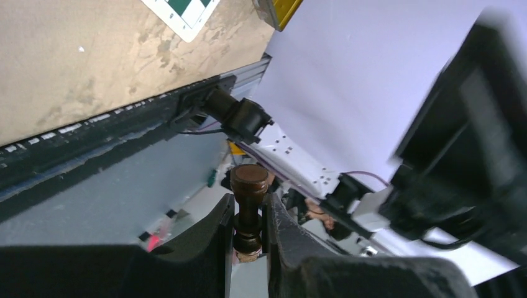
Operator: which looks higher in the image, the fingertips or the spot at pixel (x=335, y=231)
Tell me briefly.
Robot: The fingertips are higher in the image.
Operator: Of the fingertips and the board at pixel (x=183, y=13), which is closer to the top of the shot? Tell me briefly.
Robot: The board at pixel (x=183, y=13) is closer to the top edge than the fingertips.
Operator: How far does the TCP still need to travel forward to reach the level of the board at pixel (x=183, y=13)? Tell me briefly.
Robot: Estimated 30.9 centimeters.
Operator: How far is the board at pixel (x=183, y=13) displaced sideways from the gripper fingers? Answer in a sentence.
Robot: It's 10.9 centimeters to the left.
